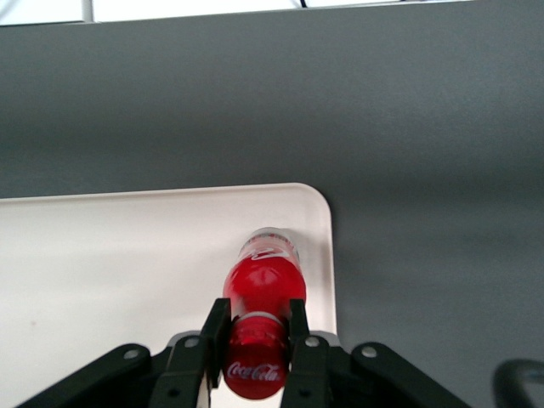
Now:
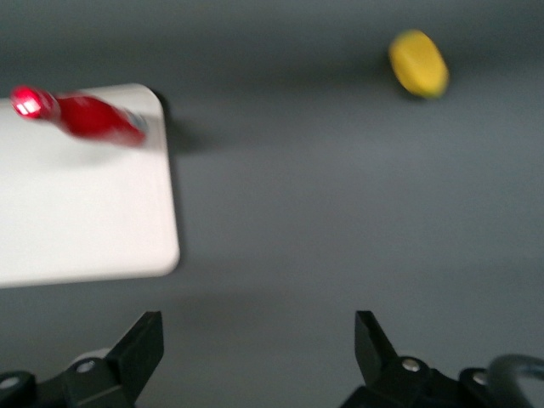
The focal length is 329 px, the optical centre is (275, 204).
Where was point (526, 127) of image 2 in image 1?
out of view
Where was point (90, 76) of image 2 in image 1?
[232, 169]
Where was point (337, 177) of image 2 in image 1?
out of view
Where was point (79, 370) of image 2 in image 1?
on the gripper
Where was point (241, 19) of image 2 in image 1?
[453, 103]
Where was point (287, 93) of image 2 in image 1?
[515, 209]
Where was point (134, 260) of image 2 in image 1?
out of view
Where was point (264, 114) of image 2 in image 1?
[482, 236]
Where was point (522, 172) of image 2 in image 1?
out of view
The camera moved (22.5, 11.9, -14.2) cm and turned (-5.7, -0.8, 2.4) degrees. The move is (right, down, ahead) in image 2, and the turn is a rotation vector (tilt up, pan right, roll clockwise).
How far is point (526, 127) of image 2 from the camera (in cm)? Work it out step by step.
In image 1: out of view, so can't triangulate
Estimated depth ~ 45.1 cm
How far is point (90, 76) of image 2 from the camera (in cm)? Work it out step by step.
In image 1: (232, 169)
Lens distortion: small
With the camera's turn undone = (232, 169) rotated by (5.7, 0.8, -2.4) degrees = (234, 137)
Parallax in x = 234 - 90 = 144 px
Pixels from centre = 234 - 275 = -41 px
Depth = (focal length * move right - pixels from centre * move ahead) / parallax = (329 * 22.5 - (-41) * (-14.2)) / 144 = (7402.5 - 582.2) / 144 = 6820.3 / 144 = 47.4 cm
